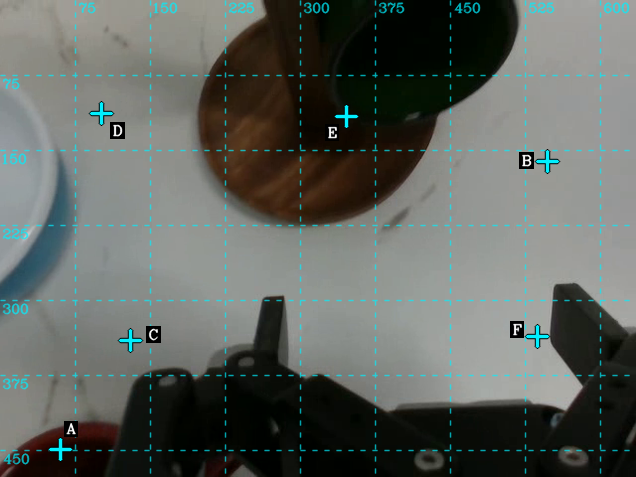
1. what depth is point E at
I'd estimate 0.374 metres.
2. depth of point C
About 0.339 metres.
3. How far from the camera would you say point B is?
0.356 metres.
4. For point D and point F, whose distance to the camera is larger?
Farther: point D
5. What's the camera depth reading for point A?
Its depth is about 0.287 metres.
